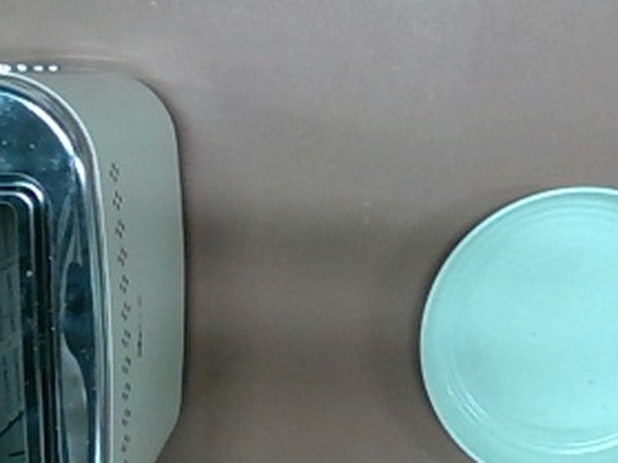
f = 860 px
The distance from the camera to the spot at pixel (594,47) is 52 centimeters.
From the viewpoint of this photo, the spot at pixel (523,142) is 53 centimeters away.
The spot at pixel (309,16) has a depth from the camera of 52 centimeters.
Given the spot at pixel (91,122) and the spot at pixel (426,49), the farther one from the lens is the spot at pixel (426,49).
